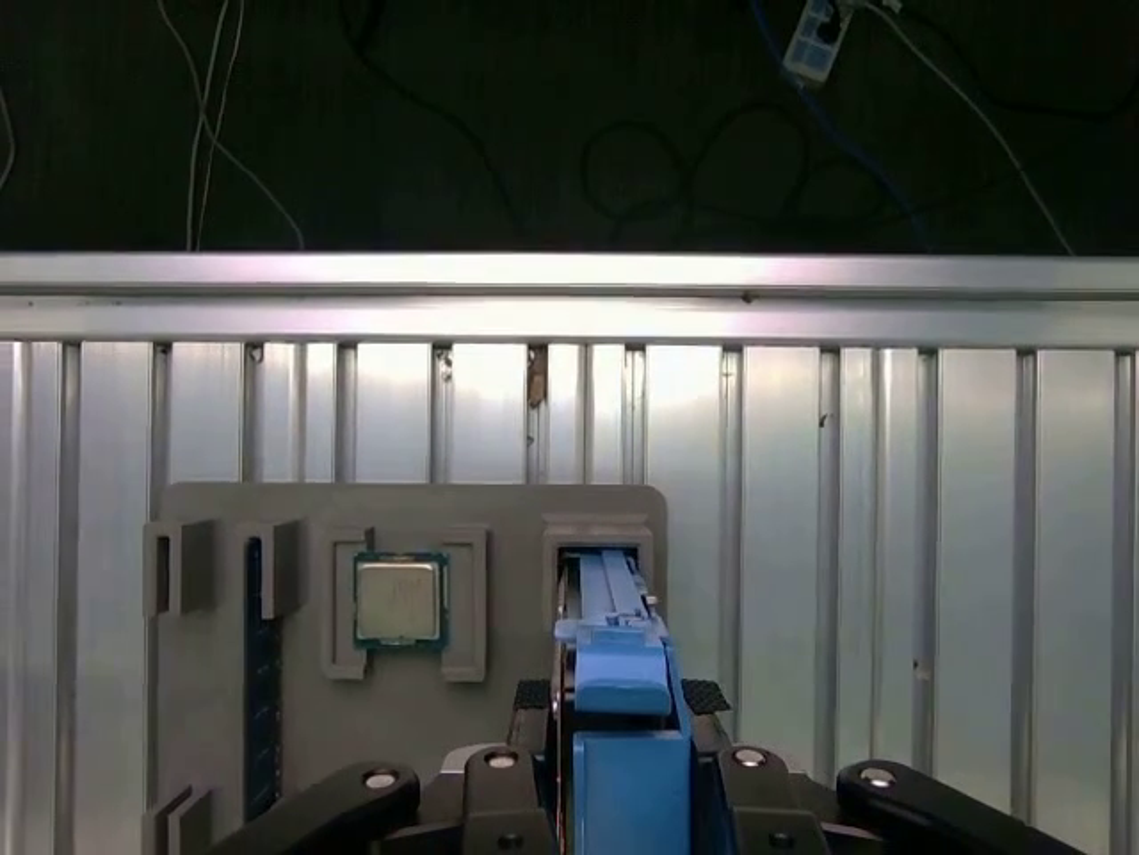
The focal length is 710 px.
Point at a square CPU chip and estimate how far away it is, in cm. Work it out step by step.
Location: (401, 586)
Endpoints: (400, 554), (400, 645)
Apparent size = 645 − 554 = 91 px
Physical size ≈ 3.5 cm
Depth = focal length × physical size / apparent size = 710 × 3.5 / 91 = 27.3 cm
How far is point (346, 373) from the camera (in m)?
0.297
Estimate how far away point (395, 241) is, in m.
1.148
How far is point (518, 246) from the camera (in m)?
1.139
